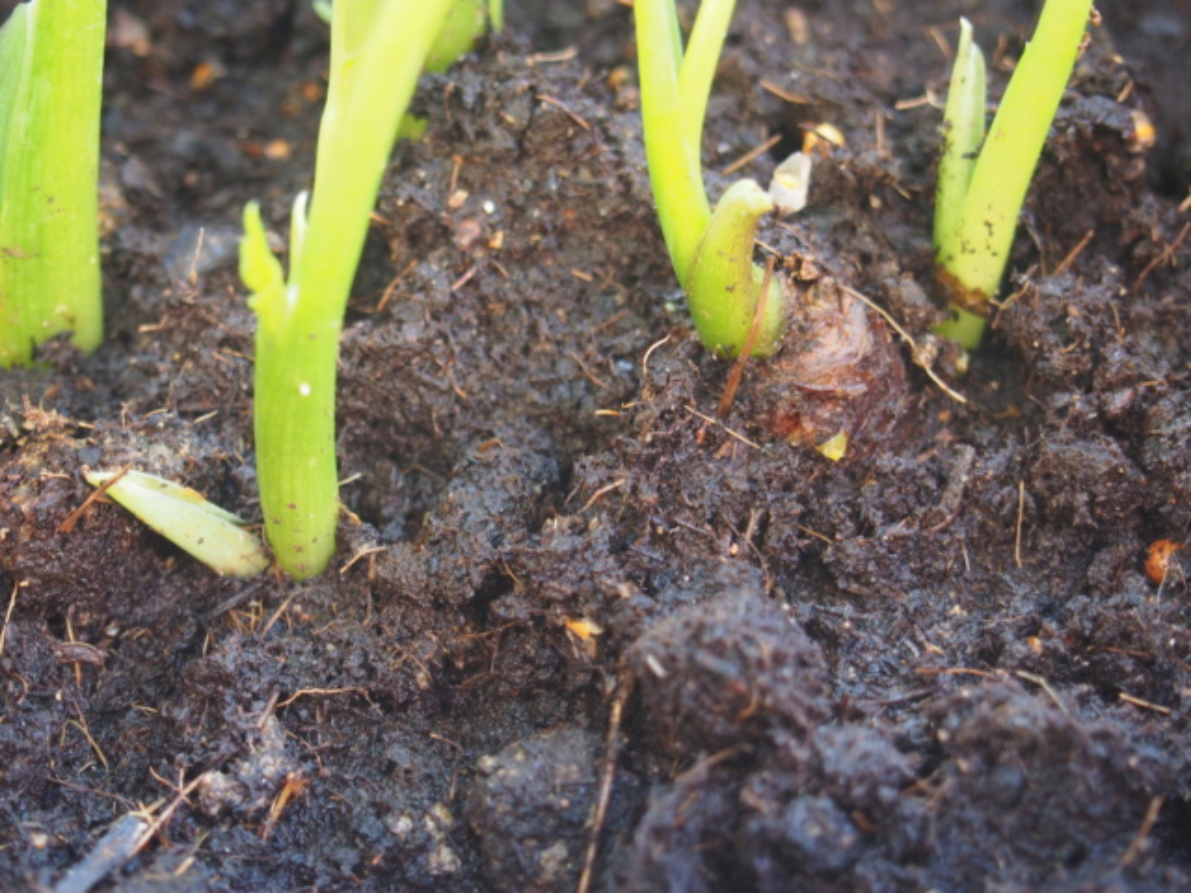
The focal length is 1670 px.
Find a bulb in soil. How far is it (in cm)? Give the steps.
Position in the image: (832, 374)
Edges: (819, 279), (840, 458)
Apparent size = √((840 − 819)² + (458 − 279)²) = 180 px
Actual size ≈ 2.7 cm
Distance from the camera = focal length × actual size ÷ apparent size = 1670 × 2.7 ÷ 180 = 25.1 cm
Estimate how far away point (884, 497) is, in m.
0.246
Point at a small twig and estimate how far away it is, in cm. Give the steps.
Position in the image: (747, 343)
Edges: (722, 417), (775, 257)
Apparent size = √((775 − 722)² + (417 − 257)²) = 169 px
Actual size ≈ 2.4 cm
Distance from the camera = focal length × actual size ÷ apparent size = 1670 × 2.4 ÷ 169 = 23.7 cm
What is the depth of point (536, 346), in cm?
26.1
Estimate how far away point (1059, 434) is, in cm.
24.7
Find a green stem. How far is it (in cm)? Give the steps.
Position in the image: (959, 136)
Edges: (938, 253), (970, 23)
Apparent size = √((970 − 938)² + (253 − 23)²) = 232 px
Actual size ≈ 3.6 cm
Distance from the camera = focal length × actual size ÷ apparent size = 1670 × 3.6 ÷ 232 = 25.9 cm
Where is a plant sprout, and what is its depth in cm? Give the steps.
Position in the image: (187, 521)
Edges: (88, 471), (267, 566)
Apparent size = √((267 − 88)² + (566 − 471)²) = 203 px
Actual size ≈ 2.9 cm
Distance from the camera = focal length × actual size ÷ apparent size = 1670 × 2.9 ÷ 203 = 23.9 cm
